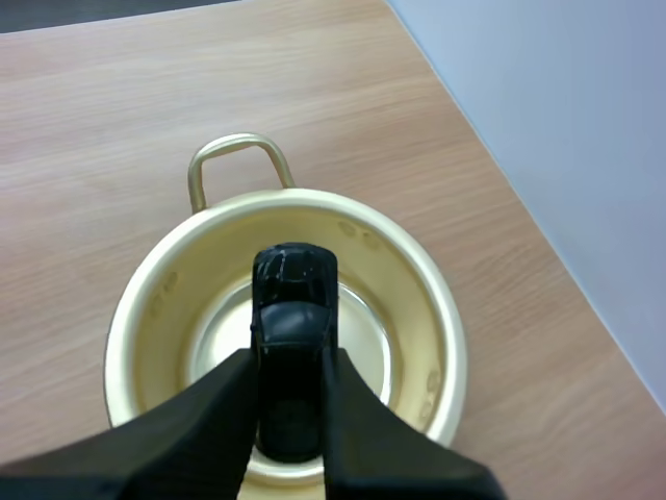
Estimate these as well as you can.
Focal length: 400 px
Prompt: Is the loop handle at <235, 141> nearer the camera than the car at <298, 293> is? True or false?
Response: False.

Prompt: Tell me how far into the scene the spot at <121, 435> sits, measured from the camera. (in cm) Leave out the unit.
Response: 6.5

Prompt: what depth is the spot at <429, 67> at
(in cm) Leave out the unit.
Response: 38.2

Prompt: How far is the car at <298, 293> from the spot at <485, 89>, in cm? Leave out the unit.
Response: 28.8

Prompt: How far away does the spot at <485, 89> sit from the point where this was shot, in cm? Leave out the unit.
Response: 32.6

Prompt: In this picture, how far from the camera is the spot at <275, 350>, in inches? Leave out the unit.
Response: 4.2

